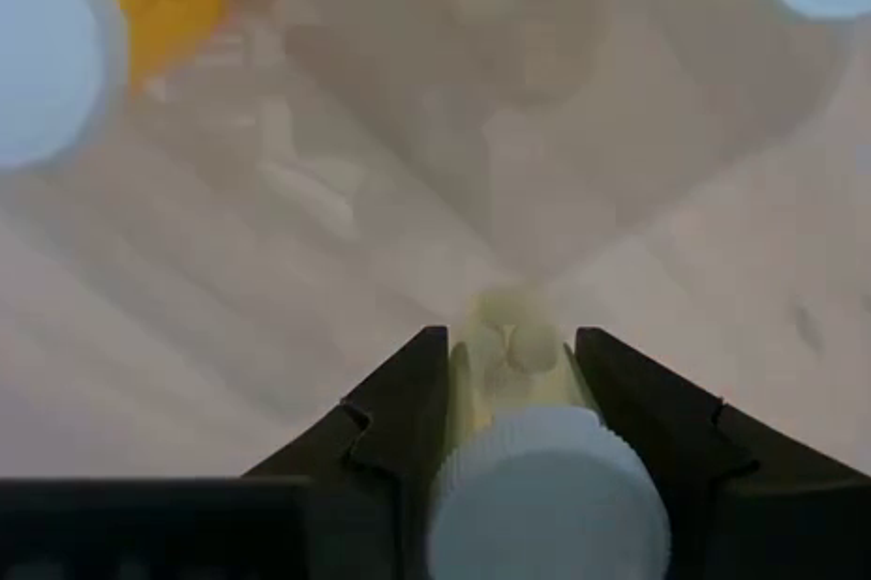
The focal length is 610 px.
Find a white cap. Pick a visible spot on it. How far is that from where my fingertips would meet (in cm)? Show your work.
Where the fingertips would meet: pixel (523, 346), depth: about 10.9 cm
White cap: pixel (547, 511), depth: about 6.2 cm
Forward = object depth - fingertip depth = 6.2 - 10.9 = -4.7 cm
Right of the fingertips: about -0.2 cm
Down from the fingertips: about 0.9 cm
Distance = sqrt(forward^2 + right^2 + down^2) = sqrt((-4.7)^2 + (-0.2)^2 + 0.9^2) = 4.8 cm
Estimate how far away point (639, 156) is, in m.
0.15
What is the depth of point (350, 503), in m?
0.04
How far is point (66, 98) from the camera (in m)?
0.06
